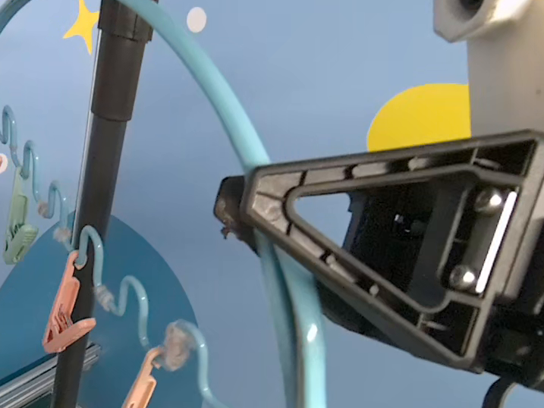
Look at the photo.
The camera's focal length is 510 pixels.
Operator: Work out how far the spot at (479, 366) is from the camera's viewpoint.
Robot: 16.7 cm
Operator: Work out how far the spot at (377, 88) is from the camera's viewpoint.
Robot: 56.2 cm
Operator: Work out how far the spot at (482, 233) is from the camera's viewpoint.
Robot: 16.6 cm
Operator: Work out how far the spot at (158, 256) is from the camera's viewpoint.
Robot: 71.4 cm
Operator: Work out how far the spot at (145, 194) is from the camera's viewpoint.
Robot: 70.4 cm
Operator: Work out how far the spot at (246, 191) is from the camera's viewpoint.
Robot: 15.7 cm
